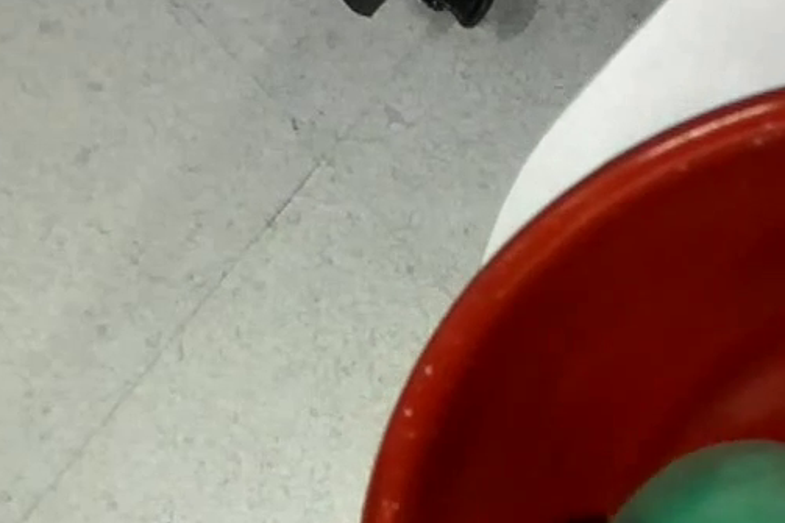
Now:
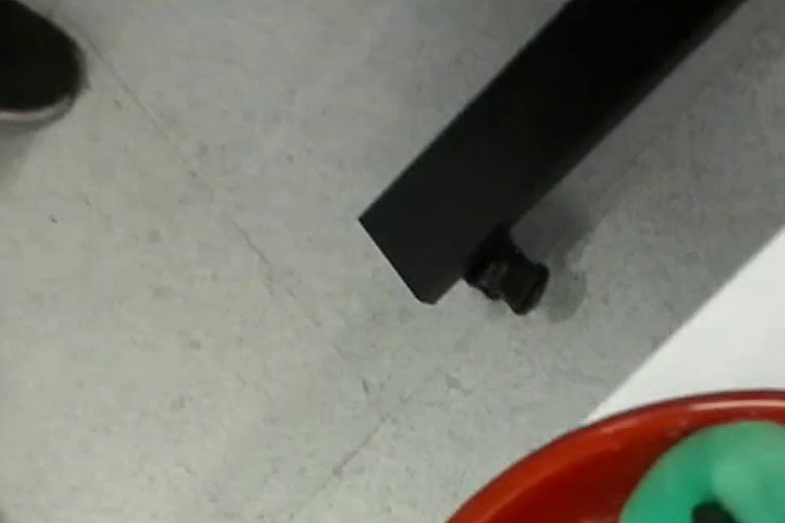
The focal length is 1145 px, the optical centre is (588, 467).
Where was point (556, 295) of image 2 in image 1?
[505, 8]
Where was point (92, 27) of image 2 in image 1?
out of view
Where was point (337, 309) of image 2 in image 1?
[255, 37]
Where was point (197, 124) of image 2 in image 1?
out of view
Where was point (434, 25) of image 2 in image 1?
out of view
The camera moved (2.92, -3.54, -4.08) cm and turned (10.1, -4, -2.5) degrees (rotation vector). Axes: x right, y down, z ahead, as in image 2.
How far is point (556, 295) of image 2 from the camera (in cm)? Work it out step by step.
In image 1: (505, 8)
Lens distortion: small
Without the rotation = (505, 8) rotated by (-10.1, 4, 2.5) degrees = (602, 228)
Disparity in y = 228 - 295 = -67 px
Pixels from centre = 228 - 467 = -239 px
Depth = (focal length * move down - pixels from centre * move ahead) / disparity = (1145 * (-3.54) - (-239) * (-4.08)) / (-67) = (-4053.3 - 975.12) / (-67) = -5028.42 / (-67) = 75.1 cm
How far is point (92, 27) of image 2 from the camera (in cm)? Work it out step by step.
In image 1: out of view, so can't triangulate
Estimated depth: about 89.5 cm
